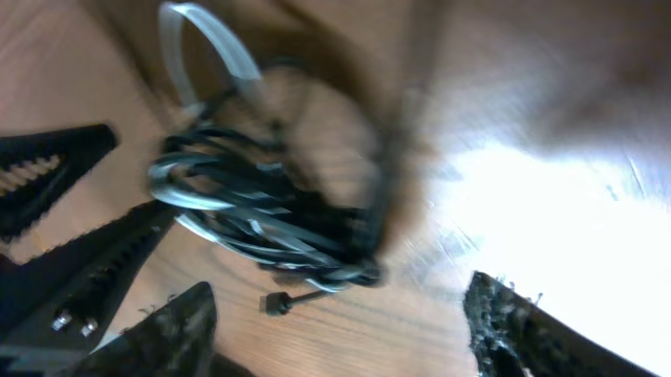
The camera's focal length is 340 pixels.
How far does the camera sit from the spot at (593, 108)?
It's 102 millimetres away.
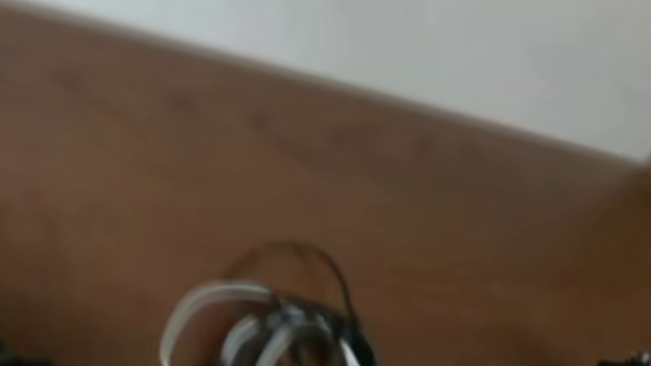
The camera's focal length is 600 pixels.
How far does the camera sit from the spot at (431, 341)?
It's 566 millimetres away.
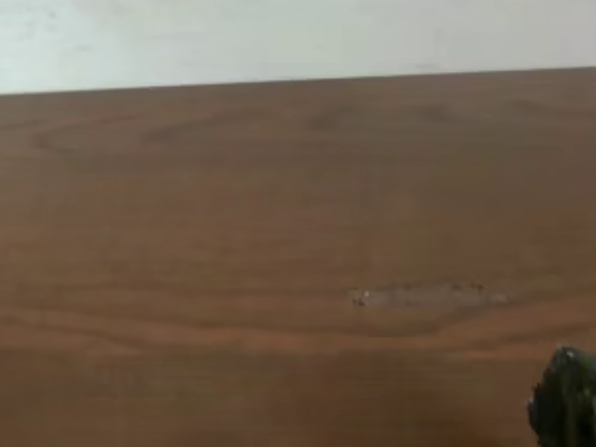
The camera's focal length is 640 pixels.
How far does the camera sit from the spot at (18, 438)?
It's 287 millimetres away.
